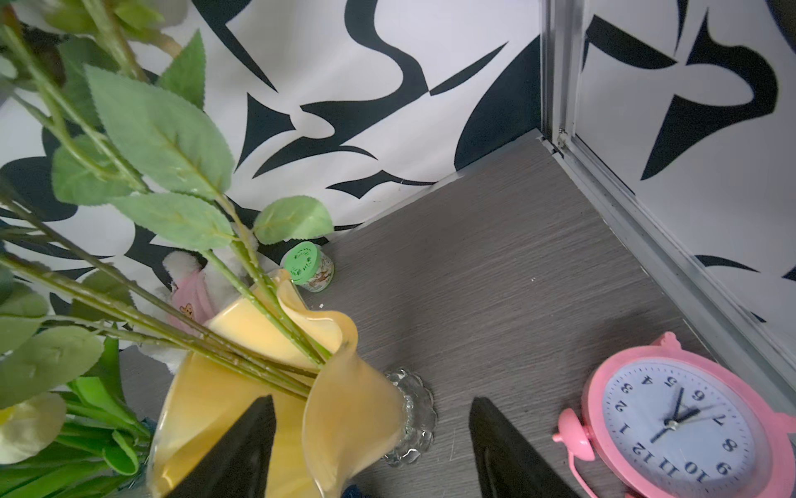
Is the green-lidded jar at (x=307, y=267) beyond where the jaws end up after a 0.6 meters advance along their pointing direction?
No.
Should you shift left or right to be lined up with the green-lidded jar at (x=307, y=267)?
Relative to the gripper, the green-lidded jar at (x=307, y=267) is on the left.
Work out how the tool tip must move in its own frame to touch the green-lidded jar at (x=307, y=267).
In the end effector's own frame, reaching the green-lidded jar at (x=307, y=267) takes a move of 0.122 meters to the left, 0.129 meters down and 0.318 meters forward.
